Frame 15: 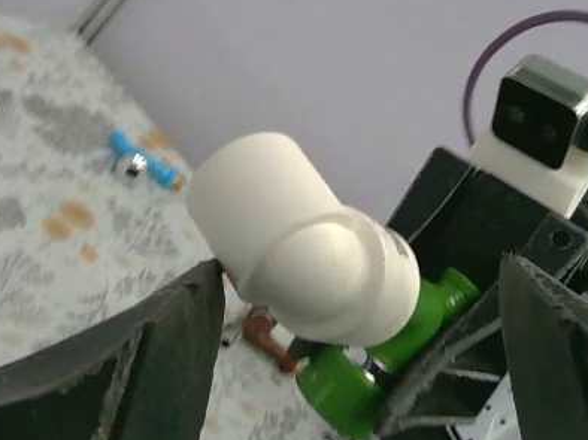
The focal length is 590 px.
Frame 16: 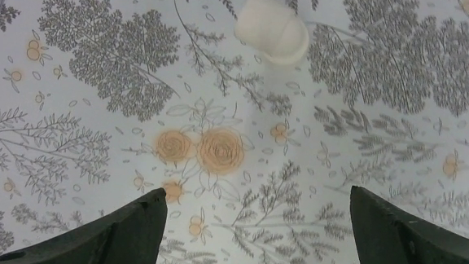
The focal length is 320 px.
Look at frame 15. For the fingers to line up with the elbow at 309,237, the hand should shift 12 mm to the left.
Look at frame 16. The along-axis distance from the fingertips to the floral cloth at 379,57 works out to 145 mm.
